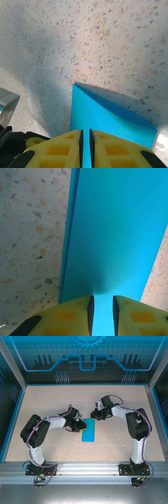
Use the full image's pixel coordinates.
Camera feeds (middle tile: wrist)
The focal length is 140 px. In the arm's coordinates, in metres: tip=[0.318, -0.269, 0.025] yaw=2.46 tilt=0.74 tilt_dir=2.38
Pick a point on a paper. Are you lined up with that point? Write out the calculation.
Paper: pixel (122, 231)
Spot straight below the gripper: (92, 292)
Offset right in the picture ≈ 0.028 m
Offset up in the picture ≈ 0.040 m
Picture right, in the arm's axes = (cos(yaw), sin(yaw)) = (cos(2.46), sin(2.46)) = (-0.777, 0.630)
Picture up, in the arm's axes = (-sin(yaw), cos(yaw)) = (-0.630, -0.777)
Move = offset right · picture right + offset up · picture up = 0.028 · (-0.777, 0.630) + 0.040 · (-0.630, -0.777) = (-0.047, -0.013) m
Target = tip + move = (0.318, -0.269) + (-0.047, -0.013) = (0.271, -0.282) m
Length of the move = √((-0.047)² + (-0.013)²) = 0.049 m
Lined up (within 0.02 m)? 0.049 ≥ 0.02, so no
